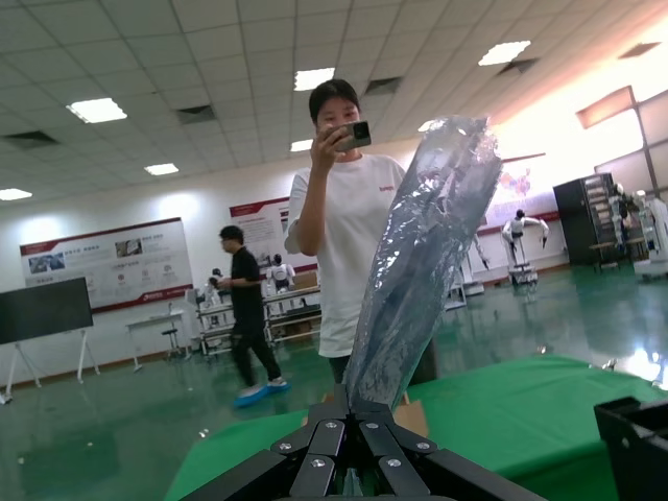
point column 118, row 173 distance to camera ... 7705 millimetres
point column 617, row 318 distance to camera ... 4394 millimetres
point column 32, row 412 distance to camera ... 5665 millimetres
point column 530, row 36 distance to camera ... 5616 millimetres
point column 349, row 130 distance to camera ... 1225 millimetres
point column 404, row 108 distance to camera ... 7297 millimetres
